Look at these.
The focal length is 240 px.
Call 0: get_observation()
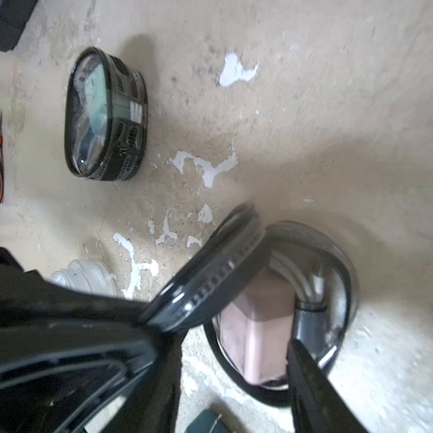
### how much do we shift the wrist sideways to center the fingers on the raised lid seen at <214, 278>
Left 6 mm.

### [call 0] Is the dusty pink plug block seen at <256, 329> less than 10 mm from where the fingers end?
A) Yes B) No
B

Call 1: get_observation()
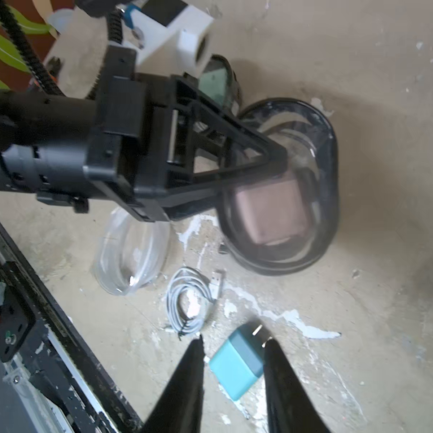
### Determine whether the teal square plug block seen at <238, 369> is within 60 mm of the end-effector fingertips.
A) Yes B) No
B

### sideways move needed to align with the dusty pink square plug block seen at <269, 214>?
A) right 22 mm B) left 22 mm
A

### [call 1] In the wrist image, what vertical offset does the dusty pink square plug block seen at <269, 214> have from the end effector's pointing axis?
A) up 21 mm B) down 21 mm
A

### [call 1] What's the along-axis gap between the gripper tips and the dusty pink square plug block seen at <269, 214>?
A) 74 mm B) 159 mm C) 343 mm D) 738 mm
A

